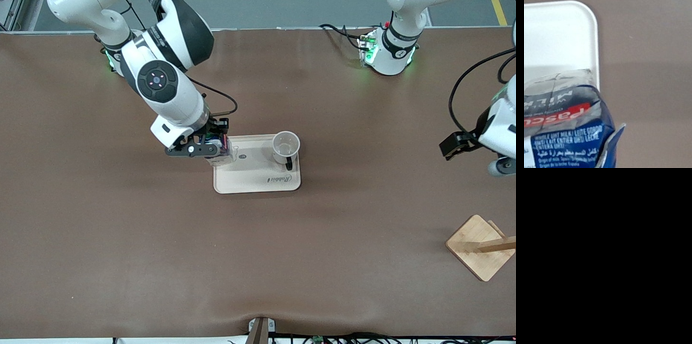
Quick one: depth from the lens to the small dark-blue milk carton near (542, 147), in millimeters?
120

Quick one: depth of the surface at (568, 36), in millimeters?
382

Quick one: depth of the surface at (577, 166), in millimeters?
128

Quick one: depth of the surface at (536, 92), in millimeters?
201

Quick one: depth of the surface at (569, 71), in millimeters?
395

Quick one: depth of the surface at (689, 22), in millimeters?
394

